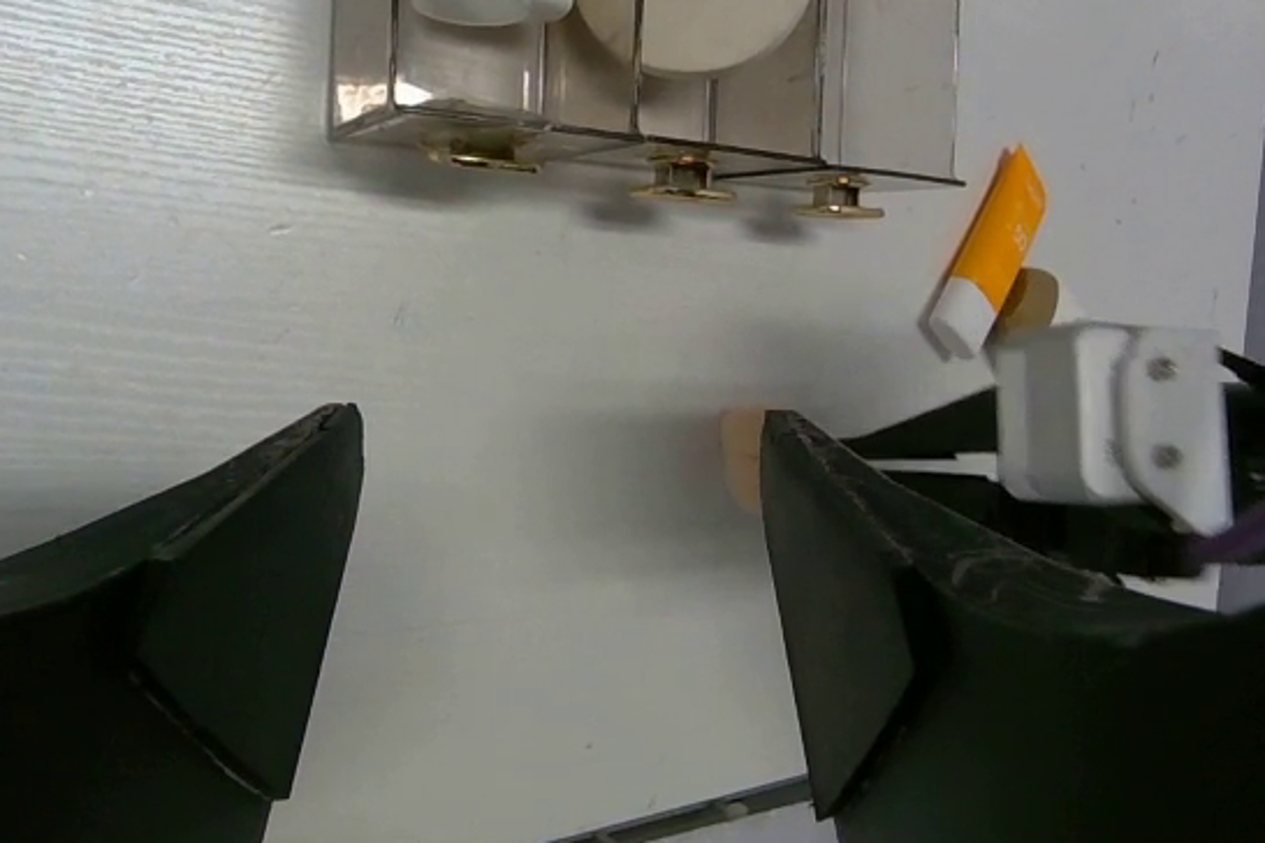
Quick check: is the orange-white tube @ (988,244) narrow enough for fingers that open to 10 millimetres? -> Nope
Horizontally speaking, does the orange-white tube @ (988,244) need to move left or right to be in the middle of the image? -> left
